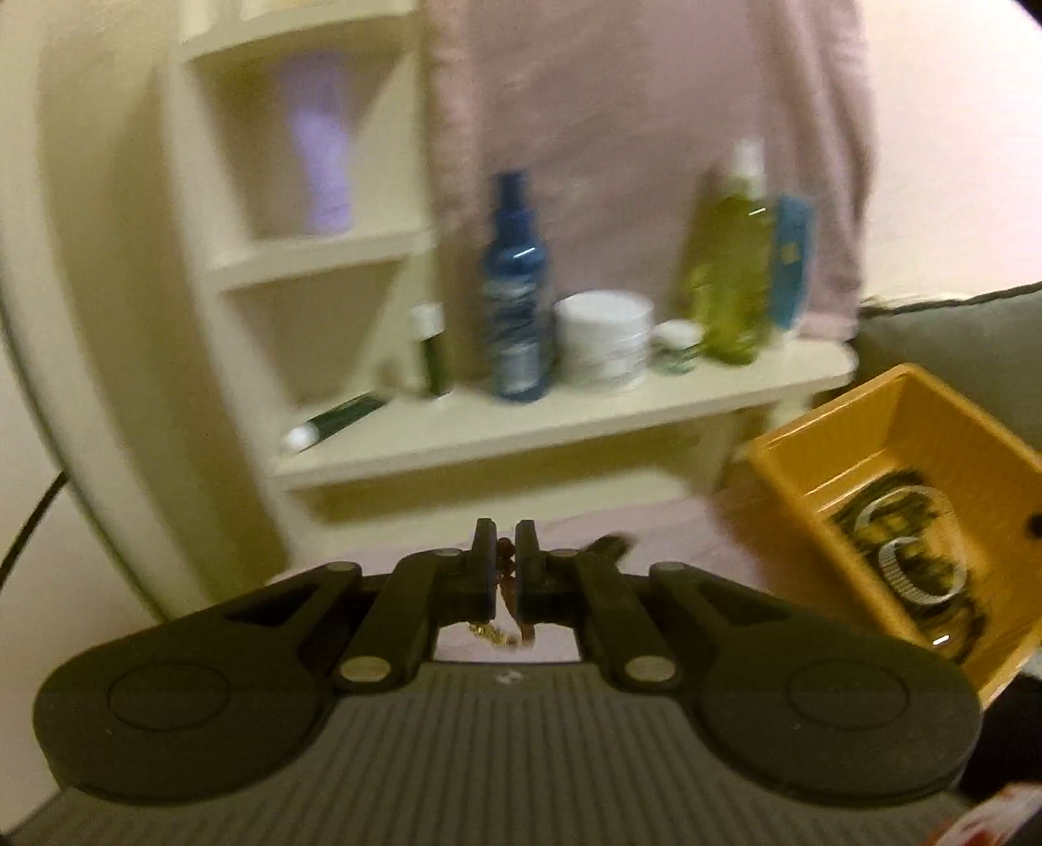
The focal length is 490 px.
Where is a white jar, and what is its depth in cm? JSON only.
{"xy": [602, 327], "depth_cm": 30.4}
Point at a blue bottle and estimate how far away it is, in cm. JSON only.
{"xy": [515, 259], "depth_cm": 27.8}
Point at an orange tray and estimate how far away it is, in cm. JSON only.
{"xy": [902, 421], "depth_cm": 34.3}
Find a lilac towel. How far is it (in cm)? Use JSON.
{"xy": [620, 101], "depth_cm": 27.6}
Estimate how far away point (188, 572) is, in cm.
36.2
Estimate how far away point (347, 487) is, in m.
0.397
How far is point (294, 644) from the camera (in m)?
0.063
